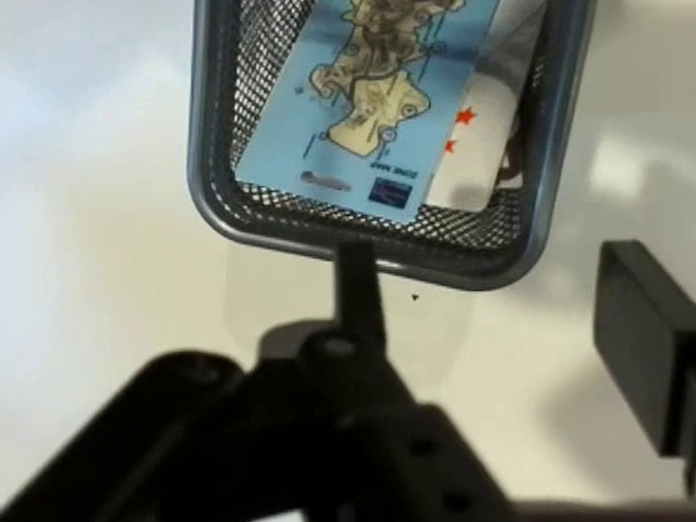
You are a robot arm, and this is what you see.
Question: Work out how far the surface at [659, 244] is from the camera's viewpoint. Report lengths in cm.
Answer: Approximately 35.0 cm.

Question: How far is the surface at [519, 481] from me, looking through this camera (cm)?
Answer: 40.8 cm, roughly.

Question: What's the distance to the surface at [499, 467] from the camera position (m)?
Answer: Close to 0.408 m.

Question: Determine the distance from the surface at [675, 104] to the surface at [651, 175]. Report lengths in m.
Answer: Approximately 0.028 m.

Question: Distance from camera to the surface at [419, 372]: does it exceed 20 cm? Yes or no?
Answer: yes

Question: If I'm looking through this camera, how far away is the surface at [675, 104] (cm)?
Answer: The camera is 32.9 cm from the surface at [675, 104].

